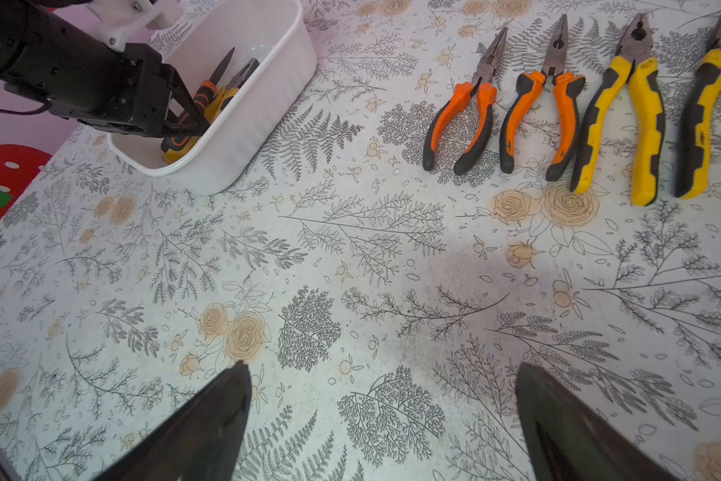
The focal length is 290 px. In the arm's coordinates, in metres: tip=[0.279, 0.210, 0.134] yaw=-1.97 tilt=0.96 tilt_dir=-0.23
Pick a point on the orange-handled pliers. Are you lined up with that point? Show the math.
Orange-handled pliers: at (480, 86)
Where the gripper would land if it went straight down: (421, 385)
Offset right in the picture ≈ 0.072 m
Offset up in the picture ≈ 0.233 m
Picture right, in the arm's axes = (cos(yaw), sin(yaw)) = (cos(-1.97), sin(-1.97)) = (-0.389, -0.921)
Picture up, in the arm's axes = (-sin(yaw), cos(yaw)) = (0.921, -0.389)
Move = offset right * picture right + offset up * picture up = 0.072 * (-0.389, -0.921) + 0.233 * (0.921, -0.389) = (0.187, -0.157) m
New position = tip + move = (0.279, 0.210) + (0.187, -0.157) = (0.466, 0.053) m
Distance to move = sqrt(0.187^2 + (-0.157)^2) = 0.244 m
Lined up (within 0.02 m)? 0.244 >= 0.02, so no
